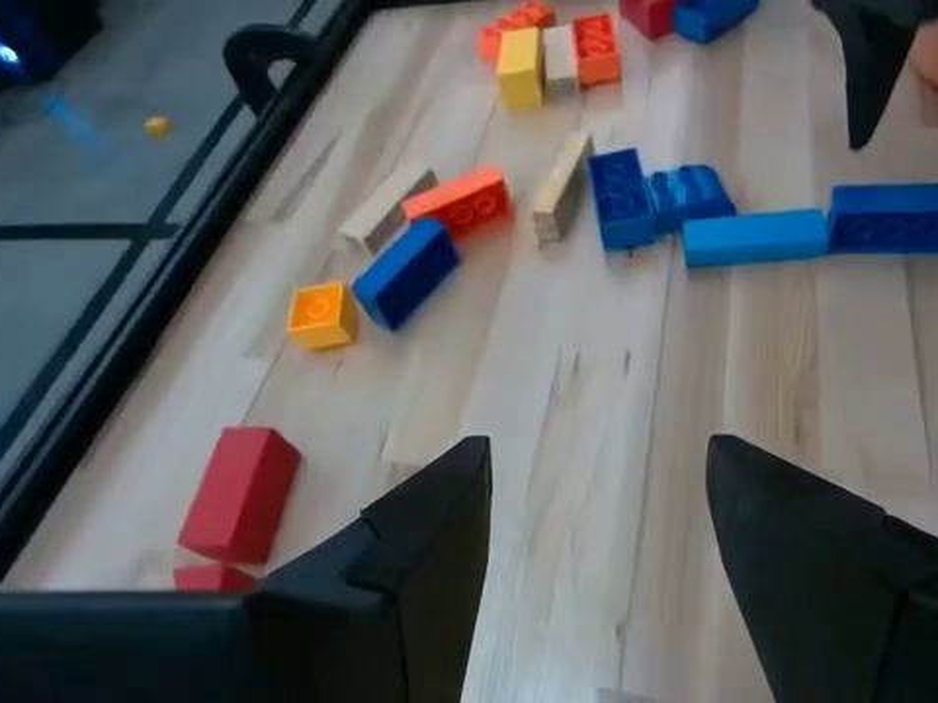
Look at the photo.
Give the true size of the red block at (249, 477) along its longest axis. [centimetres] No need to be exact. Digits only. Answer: 6
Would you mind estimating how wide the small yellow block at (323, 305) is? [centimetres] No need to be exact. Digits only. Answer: 4
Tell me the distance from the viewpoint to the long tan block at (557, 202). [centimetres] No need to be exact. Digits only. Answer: 38
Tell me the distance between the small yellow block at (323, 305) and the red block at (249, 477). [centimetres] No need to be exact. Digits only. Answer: 11
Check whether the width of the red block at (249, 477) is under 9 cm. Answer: yes
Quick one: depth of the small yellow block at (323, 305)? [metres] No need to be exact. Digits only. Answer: 0.37
